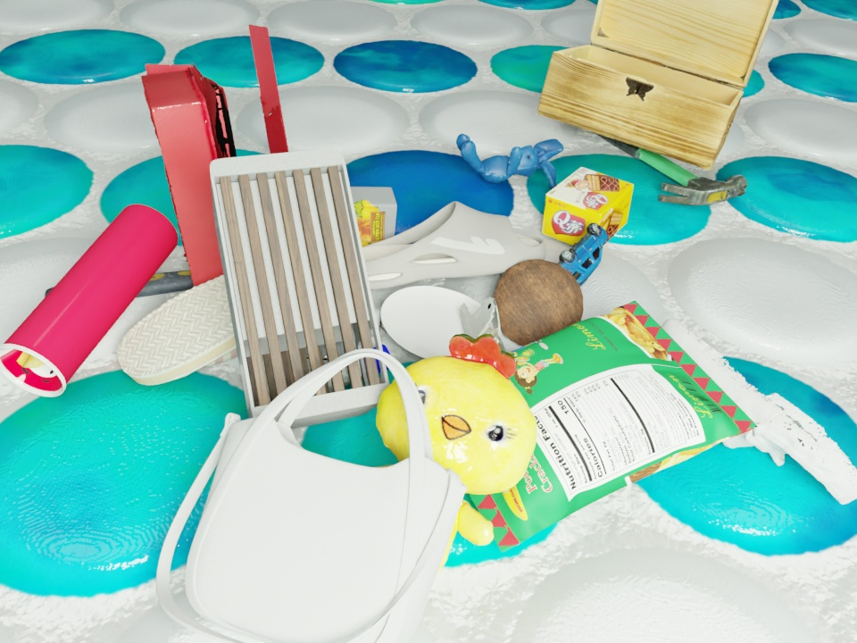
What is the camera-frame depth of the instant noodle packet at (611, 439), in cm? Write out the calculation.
Edge pixels: (465, 501), (713, 379)
True size parallel to the image plane ~ 25.5 cm
Apparent size = sqrt((713 - 465)**2 + (501 - 379)**2) = 276 px
Focal length ~ 820 px
Depth = focal length * true size / apparent size = 820 * 25.5 / 276 = 75.8 cm
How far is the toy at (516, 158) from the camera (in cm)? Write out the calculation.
Edge pixels: (456, 140), (563, 149)
True size parallel to the image plane ~ 15.5 cm
Apparent size = sqrt((563 - 456)**2 + (149 - 140)**2) = 107 px
Depth = focal length * true size / apparent size = 820 * 15.5 / 107 = 118.8 cm
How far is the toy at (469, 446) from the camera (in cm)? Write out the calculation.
Edge pixels: (379, 398), (492, 535)
True size parallel to the image plane ~ 14.6 cm
Apparent size = sqrt((492 - 379)**2 + (535 - 398)**2) = 178 px
Depth = focal length * true size / apparent size = 820 * 14.6 / 178 = 67.3 cm
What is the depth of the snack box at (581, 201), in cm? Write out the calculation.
Edge pixels: (544, 204), (631, 204)
True size parallel to the image plane ~ 11.6 cm
Apparent size = 631 - 544 = 87 px
Depth = focal length * true size / apparent size = 820 * 11.6 / 87 = 109.3 cm
